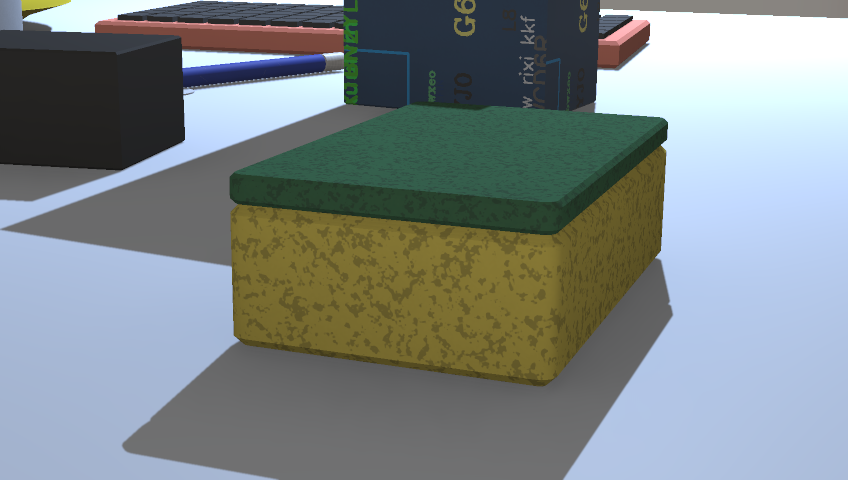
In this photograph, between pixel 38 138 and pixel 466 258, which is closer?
pixel 466 258

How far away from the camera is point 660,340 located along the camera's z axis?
27.3cm

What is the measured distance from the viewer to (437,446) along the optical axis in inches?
8.67

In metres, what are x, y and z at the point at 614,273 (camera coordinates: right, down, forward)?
(0.040, 0.007, 0.285)

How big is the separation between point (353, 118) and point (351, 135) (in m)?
0.236

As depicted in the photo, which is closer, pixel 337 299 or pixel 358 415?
pixel 358 415

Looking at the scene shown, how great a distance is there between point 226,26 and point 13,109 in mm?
325

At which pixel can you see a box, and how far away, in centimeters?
(89, 98), 42.7 centimeters

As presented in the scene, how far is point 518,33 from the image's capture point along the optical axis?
526 mm

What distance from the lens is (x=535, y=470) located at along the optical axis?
0.693ft

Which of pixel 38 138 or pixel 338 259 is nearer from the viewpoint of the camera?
pixel 338 259

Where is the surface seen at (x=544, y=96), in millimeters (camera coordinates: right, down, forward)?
(47, -56, 527)

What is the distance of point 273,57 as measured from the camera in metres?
0.725

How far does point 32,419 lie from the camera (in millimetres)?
230

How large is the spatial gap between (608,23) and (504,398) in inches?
21.31

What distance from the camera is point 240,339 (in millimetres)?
266

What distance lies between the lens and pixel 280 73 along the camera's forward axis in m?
0.642

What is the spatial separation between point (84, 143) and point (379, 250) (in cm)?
21.0
